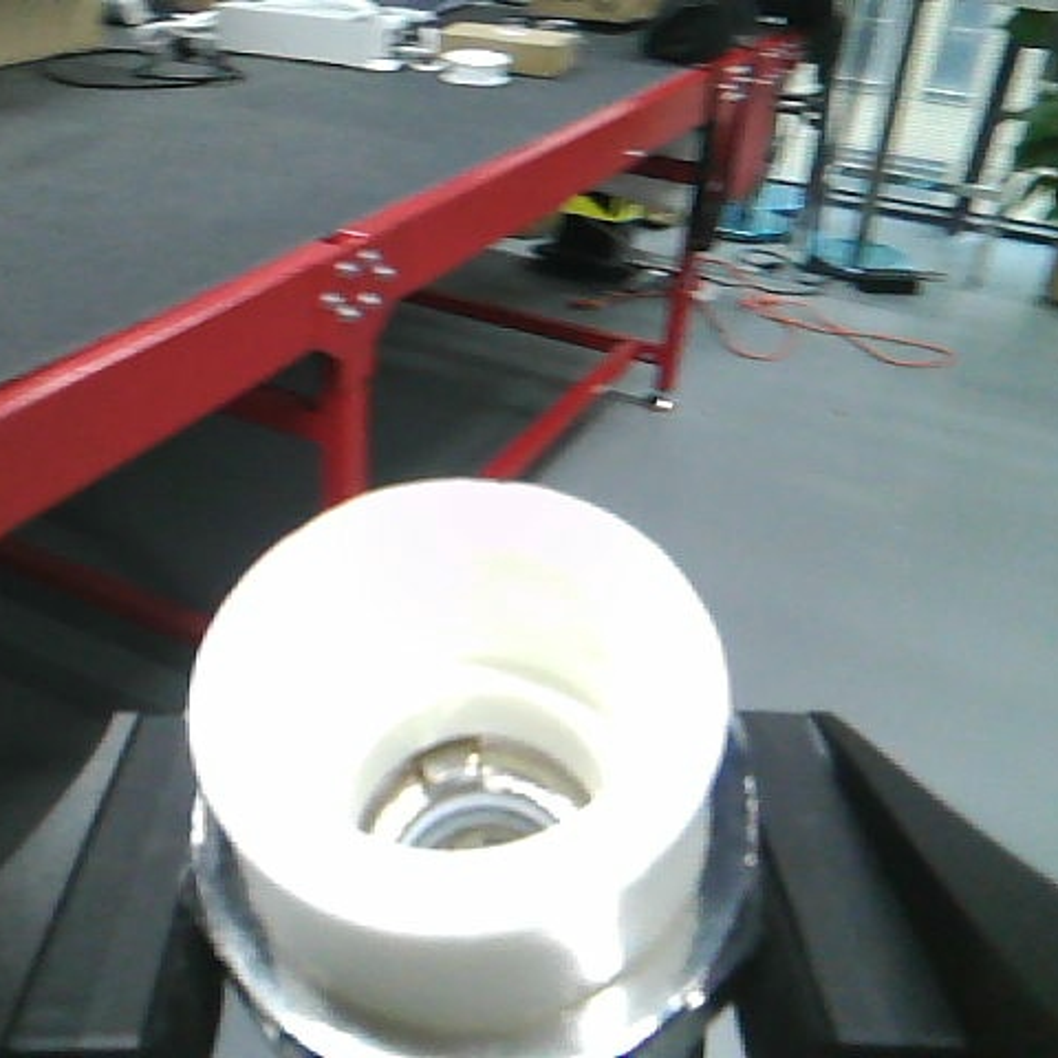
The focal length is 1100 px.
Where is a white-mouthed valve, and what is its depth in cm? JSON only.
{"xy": [461, 715], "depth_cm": 12.3}
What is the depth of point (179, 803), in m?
0.104
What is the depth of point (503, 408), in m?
2.496
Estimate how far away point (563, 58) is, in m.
1.919
